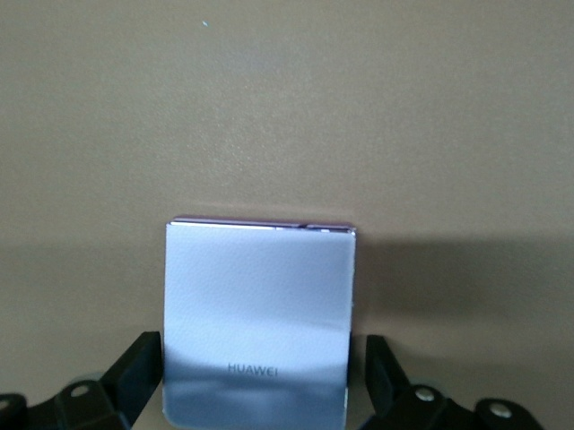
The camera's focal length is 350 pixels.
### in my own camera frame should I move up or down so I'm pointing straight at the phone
up

